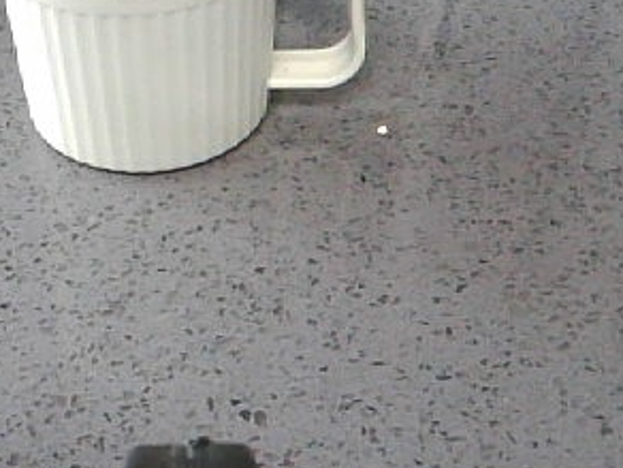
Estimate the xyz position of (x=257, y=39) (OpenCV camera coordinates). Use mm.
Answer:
(-16, -56, 304)

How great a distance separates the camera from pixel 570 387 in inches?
10.10

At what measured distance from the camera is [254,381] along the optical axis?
25.3 cm

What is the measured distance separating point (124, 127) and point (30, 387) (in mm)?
85

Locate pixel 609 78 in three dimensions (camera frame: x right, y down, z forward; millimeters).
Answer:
(94, -49, 353)

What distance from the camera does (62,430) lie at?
0.239 m

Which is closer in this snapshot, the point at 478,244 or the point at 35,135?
the point at 478,244

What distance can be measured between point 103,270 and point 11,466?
6.6 centimetres

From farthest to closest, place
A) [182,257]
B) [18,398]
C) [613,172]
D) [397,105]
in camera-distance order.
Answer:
1. [397,105]
2. [613,172]
3. [182,257]
4. [18,398]

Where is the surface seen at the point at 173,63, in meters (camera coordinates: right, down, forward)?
(-0.038, -0.047, 0.286)

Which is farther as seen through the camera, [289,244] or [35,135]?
[35,135]

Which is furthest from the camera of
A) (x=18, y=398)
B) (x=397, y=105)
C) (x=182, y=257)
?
(x=397, y=105)

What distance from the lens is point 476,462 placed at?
0.239 m

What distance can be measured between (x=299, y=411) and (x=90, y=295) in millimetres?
66

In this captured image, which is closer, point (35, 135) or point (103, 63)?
point (103, 63)

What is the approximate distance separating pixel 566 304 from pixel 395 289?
0.042 metres

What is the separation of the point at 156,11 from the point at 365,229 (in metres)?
0.082

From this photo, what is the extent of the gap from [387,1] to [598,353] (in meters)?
0.172

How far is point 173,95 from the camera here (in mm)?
293

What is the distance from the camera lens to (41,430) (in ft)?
0.783

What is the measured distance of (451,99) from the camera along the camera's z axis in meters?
0.342

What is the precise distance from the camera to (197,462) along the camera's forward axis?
0.349ft

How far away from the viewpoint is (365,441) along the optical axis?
0.791 ft
